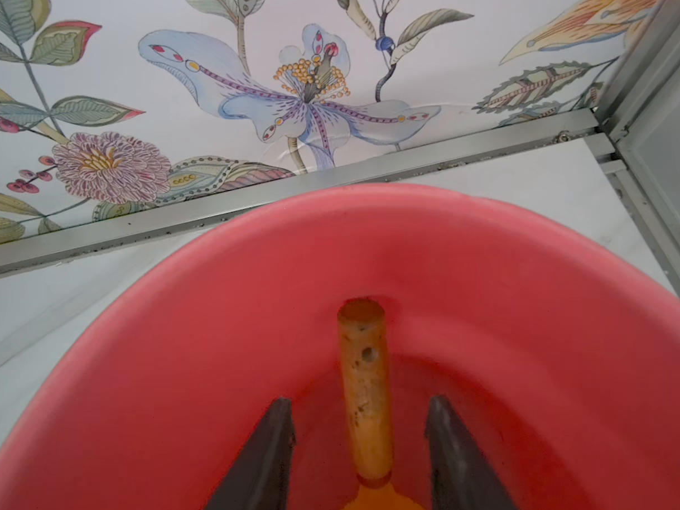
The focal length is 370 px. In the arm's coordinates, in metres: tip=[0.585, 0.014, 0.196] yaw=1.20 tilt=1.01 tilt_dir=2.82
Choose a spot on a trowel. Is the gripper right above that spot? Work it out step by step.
Trowel: at (365, 386)
Going straight down, the gripper lands at: (373, 435)
Offset right in the picture ≈ -0.003 m
Offset up in the picture ≈ 0.017 m
Picture right, in the arm's axes = (cos(yaw), sin(yaw)) = (cos(1.20), sin(1.20)) = (0.362, 0.932)
Picture up, in the arm's axes = (-sin(yaw), cos(yaw)) = (-0.932, 0.362)
Move = offset right * picture right + offset up * picture up = -0.003 * (0.362, 0.932) + 0.017 * (-0.932, 0.362) = (-0.017, 0.003) m
Target = tip + move = (0.585, 0.014) + (-0.017, 0.003) = (0.568, 0.017) m
Distance to move = sqrt((-0.017)^2 + 0.003^2) = 0.017 m
Lined up (within 0.02 m)? 0.017 < 0.02, so yes
